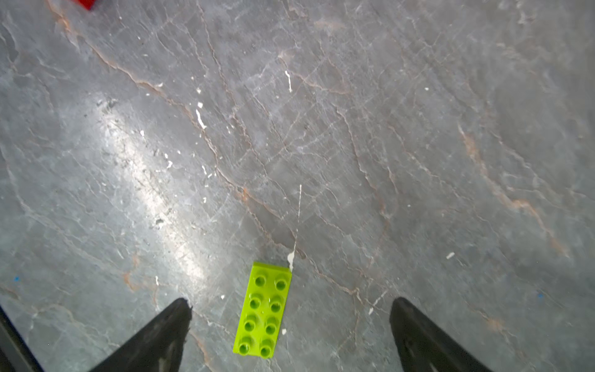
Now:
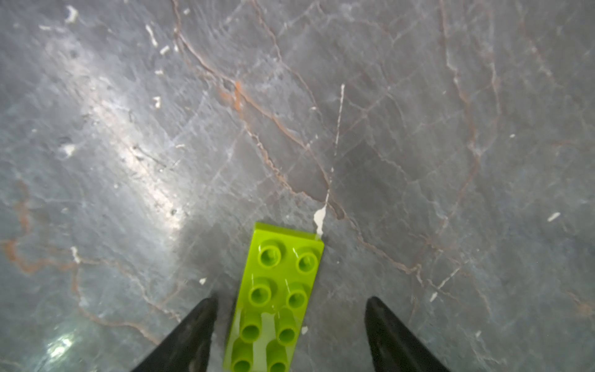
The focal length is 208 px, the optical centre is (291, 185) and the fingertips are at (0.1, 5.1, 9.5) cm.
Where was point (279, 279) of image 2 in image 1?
[265, 294]
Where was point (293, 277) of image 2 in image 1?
[273, 293]
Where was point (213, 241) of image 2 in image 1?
[230, 272]
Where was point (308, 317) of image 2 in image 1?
[285, 322]
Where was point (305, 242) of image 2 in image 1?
[280, 272]
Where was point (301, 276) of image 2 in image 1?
[278, 293]
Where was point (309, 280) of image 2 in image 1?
[283, 296]
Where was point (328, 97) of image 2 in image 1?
[292, 192]
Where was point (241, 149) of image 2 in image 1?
[246, 221]
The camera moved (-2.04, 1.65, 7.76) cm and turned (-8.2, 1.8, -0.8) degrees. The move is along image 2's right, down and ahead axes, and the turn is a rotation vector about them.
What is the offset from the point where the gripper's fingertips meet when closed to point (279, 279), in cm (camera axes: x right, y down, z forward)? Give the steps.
Same point in image 1: (265, 294)
Lens distortion: small, but non-square pixels can throw off triangulation
Depth by eye ≈ 9.0 cm
Right of the camera ≈ -0.5 cm
Down from the camera ≈ 3.8 cm
From the fingertips = (right, down, depth) - fingertips = (-0.5, 3.8, 9.0) - (0.1, 5.1, 9.5) = (-0.6, -1.3, -0.5) cm
Would the fingertips close on that exact spot? maybe
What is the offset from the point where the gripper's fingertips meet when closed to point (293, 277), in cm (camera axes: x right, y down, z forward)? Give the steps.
Same point in image 1: (273, 293)
Lens distortion: small
Without the rotation = (273, 293) rotated by (8.2, -1.8, 0.8) degrees = (266, 258)
Shift in x = 266 - 293 = -27 px
Pixels from centre = 266 - 291 = -25 px
Depth = (focal length × move right - pixels from centre × move ahead) / shift = (208 × (-2.04) - (-25) × 7.76) / (-27) = (-424.32 - (-194)) / (-27) = -230.32 / (-27) = 8.5 cm
Right of the camera ≈ 0.1 cm
Down from the camera ≈ 3.5 cm
From the fingertips = (right, down, depth) - fingertips = (0.1, 3.5, 8.5) - (0.1, 5.1, 9.5) = (0.0, -1.6, -1.0) cm
Would the fingertips close on that exact spot? no
